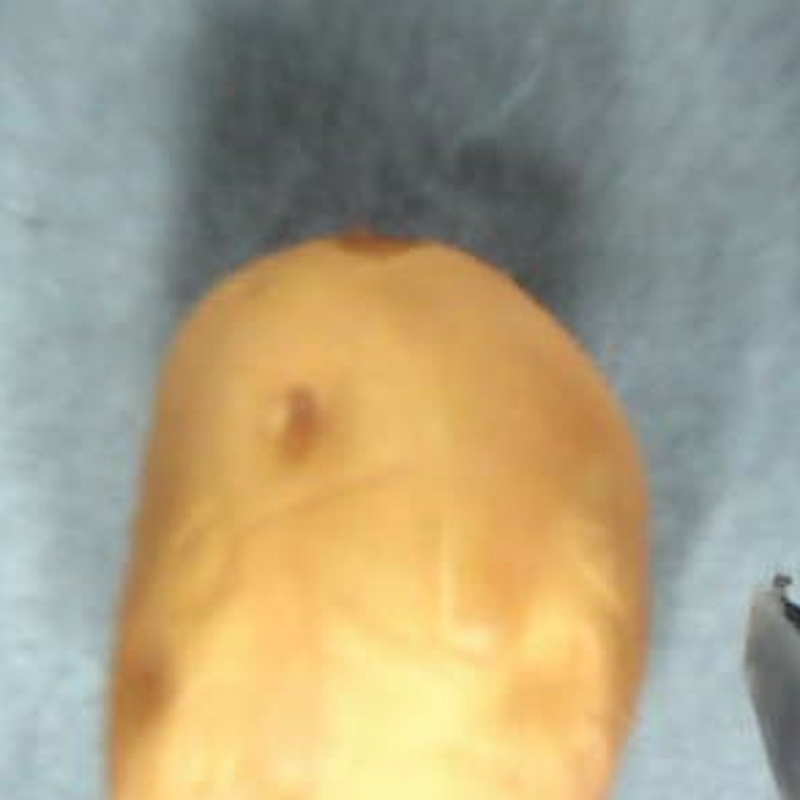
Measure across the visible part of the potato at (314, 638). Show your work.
True span ≈ 5.3 cm
Opposite edges: (121, 619), (640, 671)
Span in pixels = √((640 − 121)² + (671 − 619)²) = 522 px
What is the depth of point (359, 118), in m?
0.17
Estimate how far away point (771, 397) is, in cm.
16.7
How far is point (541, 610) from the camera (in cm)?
11.5
